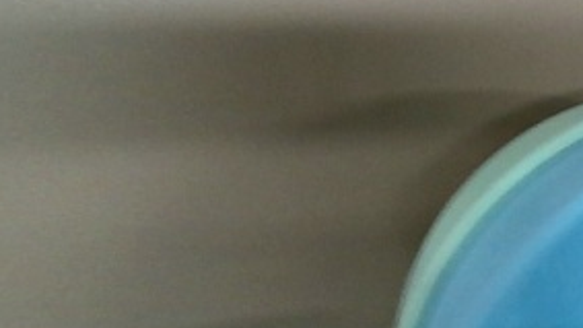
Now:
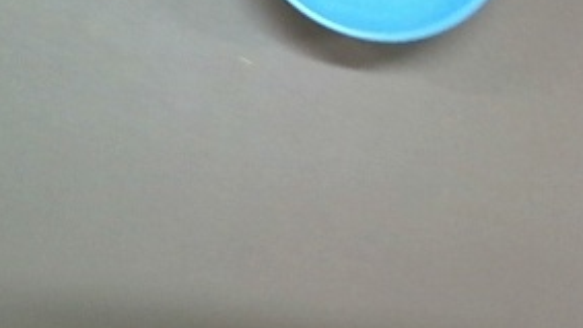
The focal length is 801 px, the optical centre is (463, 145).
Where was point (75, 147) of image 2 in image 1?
out of view
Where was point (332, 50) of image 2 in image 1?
out of view
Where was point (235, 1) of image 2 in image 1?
out of view
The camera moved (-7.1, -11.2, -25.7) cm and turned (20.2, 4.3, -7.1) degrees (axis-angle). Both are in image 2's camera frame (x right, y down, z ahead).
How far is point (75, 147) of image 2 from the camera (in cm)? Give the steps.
In image 1: out of view, so can't triangulate
Depth ≈ 38.1 cm
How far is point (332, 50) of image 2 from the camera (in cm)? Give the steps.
In image 1: out of view, so can't triangulate
Depth ≈ 42.0 cm
